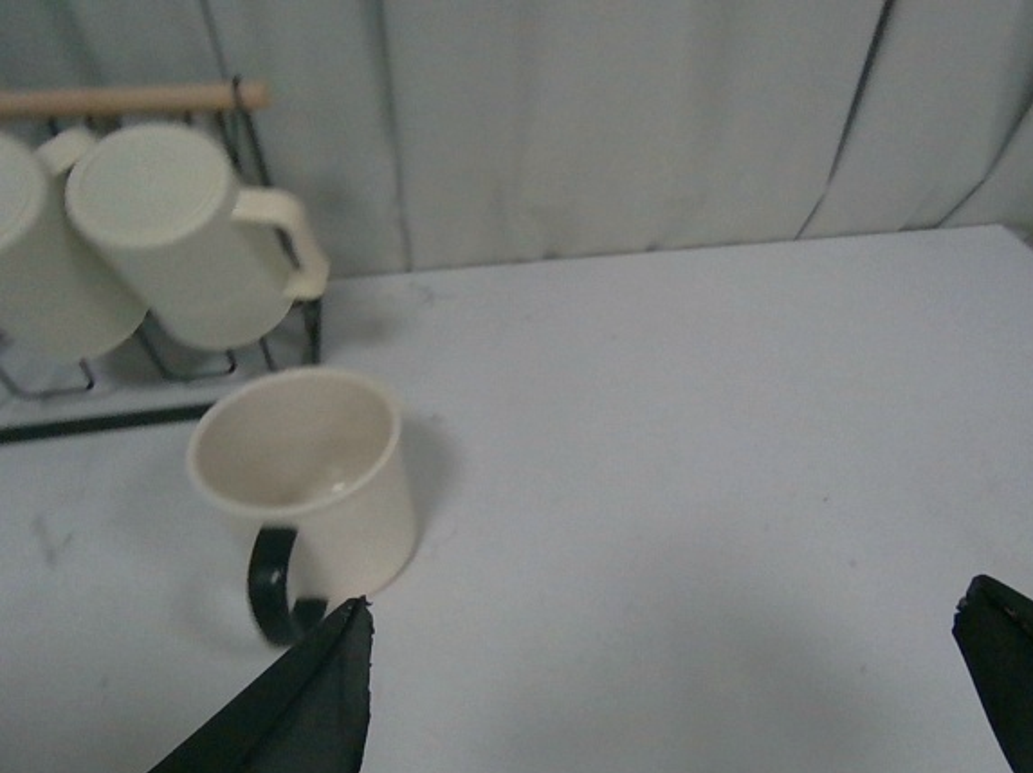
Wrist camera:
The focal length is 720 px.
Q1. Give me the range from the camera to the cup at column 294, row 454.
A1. 392 mm, roughly.

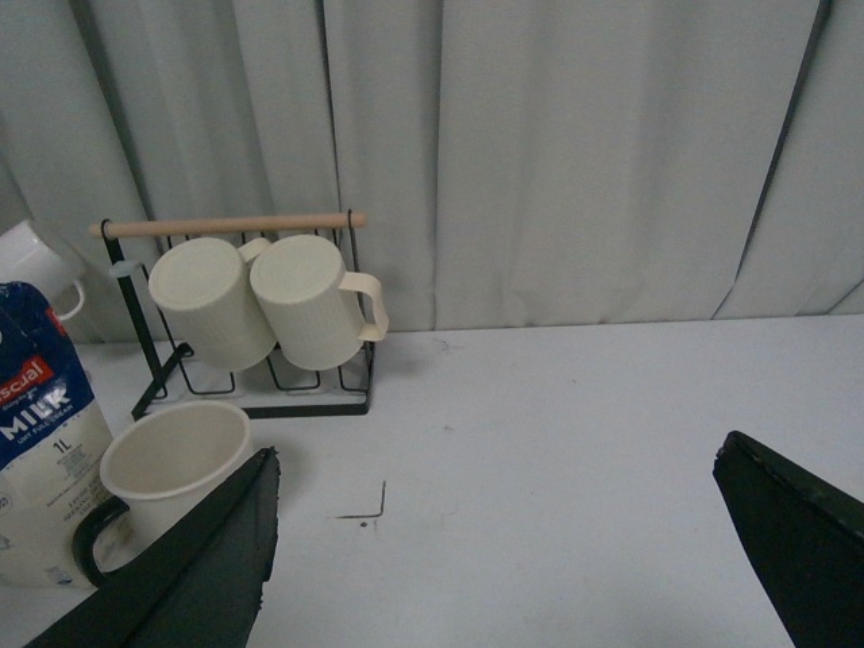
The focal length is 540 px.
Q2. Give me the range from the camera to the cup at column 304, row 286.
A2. 413 mm, roughly.

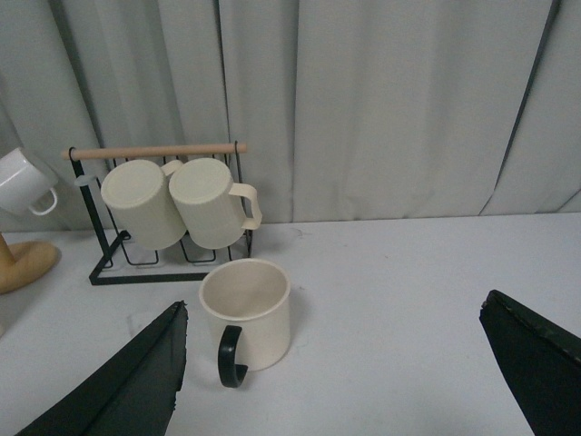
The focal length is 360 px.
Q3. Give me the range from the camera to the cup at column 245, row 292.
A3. 436 mm, roughly.

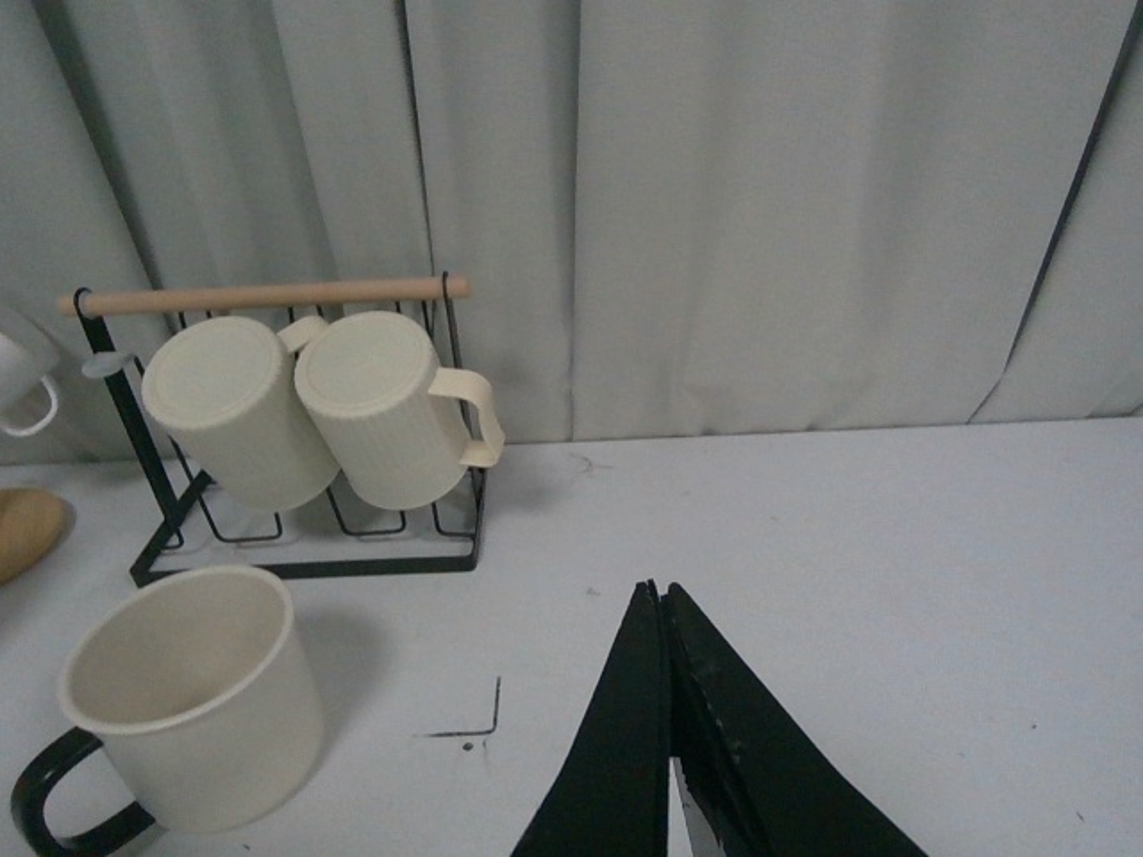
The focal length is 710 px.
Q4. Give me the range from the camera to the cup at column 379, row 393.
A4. 362 mm, roughly.

